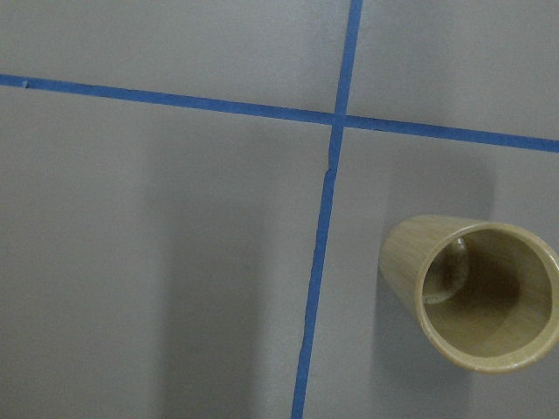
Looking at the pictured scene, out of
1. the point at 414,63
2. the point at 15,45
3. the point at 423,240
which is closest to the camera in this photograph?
the point at 423,240

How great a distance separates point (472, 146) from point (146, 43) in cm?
29.3

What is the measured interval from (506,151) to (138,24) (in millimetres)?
332

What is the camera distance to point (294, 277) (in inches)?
13.82

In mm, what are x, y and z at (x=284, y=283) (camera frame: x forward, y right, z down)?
(352, 3, 66)

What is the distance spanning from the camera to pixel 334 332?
350 millimetres

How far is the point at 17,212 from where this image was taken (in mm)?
368

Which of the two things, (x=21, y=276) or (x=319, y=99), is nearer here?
(x=319, y=99)

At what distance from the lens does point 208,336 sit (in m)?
0.358

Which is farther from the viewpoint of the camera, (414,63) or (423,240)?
(414,63)

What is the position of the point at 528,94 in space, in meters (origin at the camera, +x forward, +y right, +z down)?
(0.331, 0.204, -0.093)

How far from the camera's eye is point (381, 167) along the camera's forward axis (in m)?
0.342

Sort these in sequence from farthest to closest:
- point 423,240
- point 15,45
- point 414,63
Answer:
point 15,45 → point 414,63 → point 423,240

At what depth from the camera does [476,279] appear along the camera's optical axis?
31.9 centimetres

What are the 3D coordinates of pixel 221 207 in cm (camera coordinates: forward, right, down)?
(35.4, -5.2, -0.1)

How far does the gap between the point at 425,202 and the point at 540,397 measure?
0.627 ft

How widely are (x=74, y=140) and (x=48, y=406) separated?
0.247m

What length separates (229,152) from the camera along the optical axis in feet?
1.153

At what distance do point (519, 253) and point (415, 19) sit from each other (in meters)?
0.208

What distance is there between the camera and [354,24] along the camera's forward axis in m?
0.340

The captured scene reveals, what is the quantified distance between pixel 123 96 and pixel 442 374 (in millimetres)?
366

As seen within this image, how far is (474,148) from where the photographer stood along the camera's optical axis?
1.104 ft
